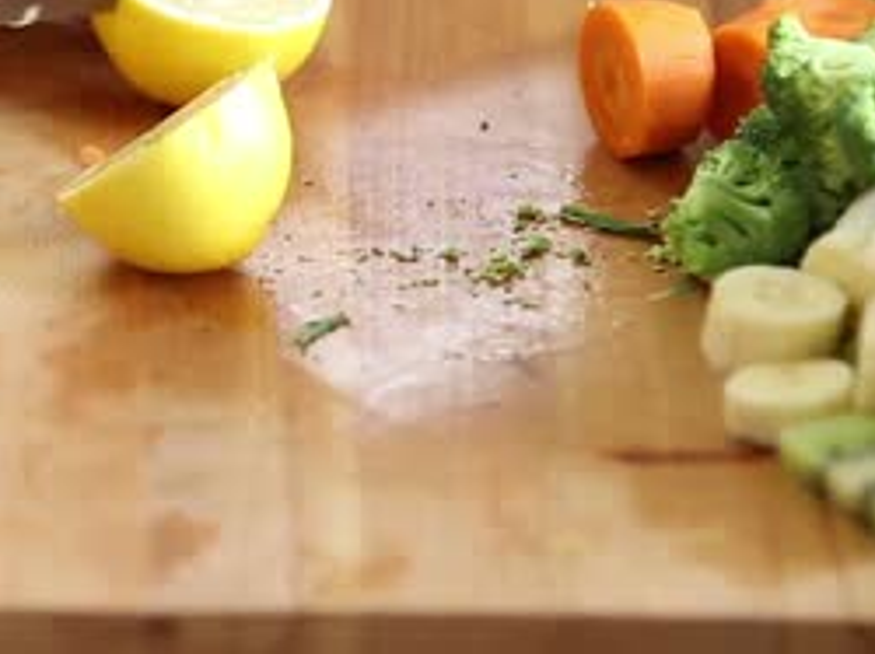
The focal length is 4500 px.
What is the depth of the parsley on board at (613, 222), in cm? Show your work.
Edges: (558, 212), (659, 232)
Actual size: about 2.2 cm
Apparent size = sqrt((659 - 558)^2 + (232 - 212)^2) = 103 px
Distance from the camera = focal length * actual size / apparent size = 4500 * 2.2 / 103 = 96.1 cm
